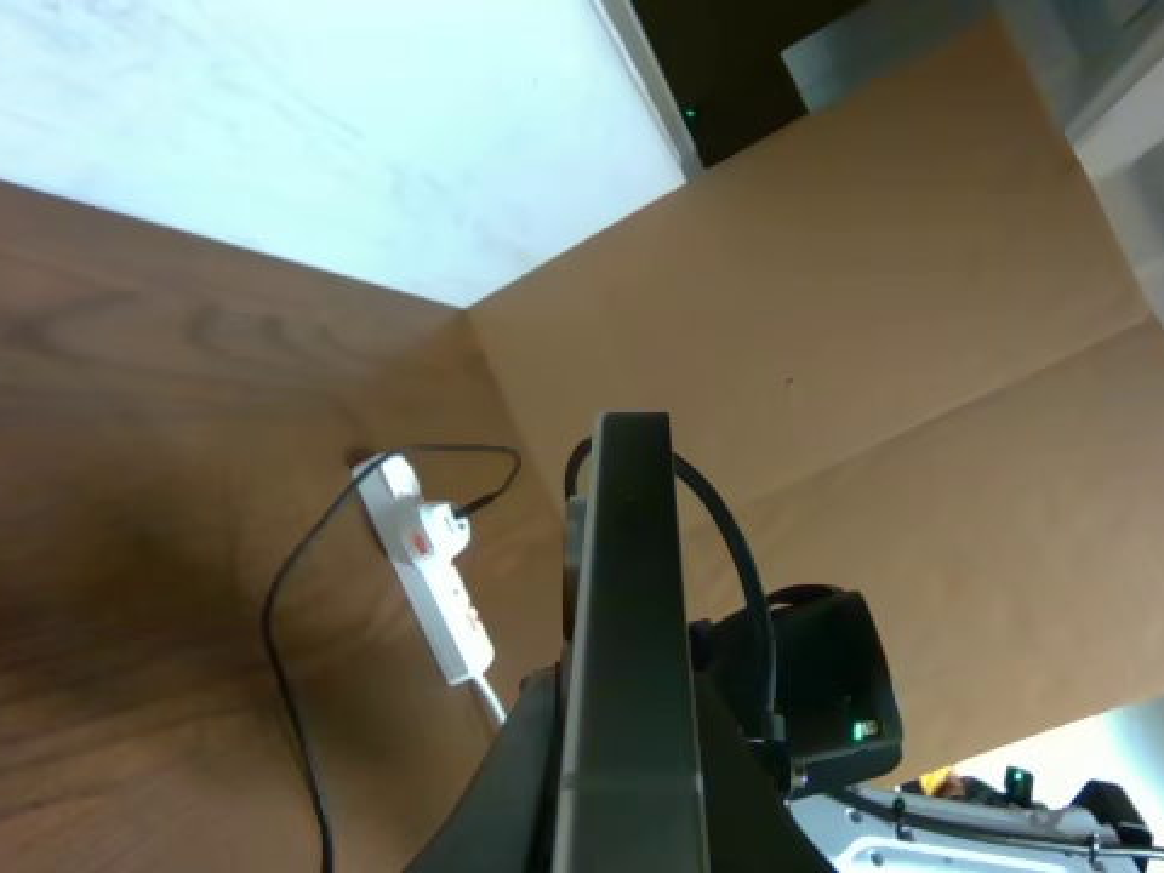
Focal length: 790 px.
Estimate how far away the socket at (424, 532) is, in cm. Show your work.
True span ≈ 20.4 cm
Opposite edges: (388, 457), (488, 667)
Apparent span = √((488 − 388)² + (667 − 457)²) = 233 px
Depth = focal length × true span ÷ apparent span = 790 × 20.4 ÷ 233 = 69.2 cm
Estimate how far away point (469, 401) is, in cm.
97.7
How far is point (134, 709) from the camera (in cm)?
39.6
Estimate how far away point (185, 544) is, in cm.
47.2
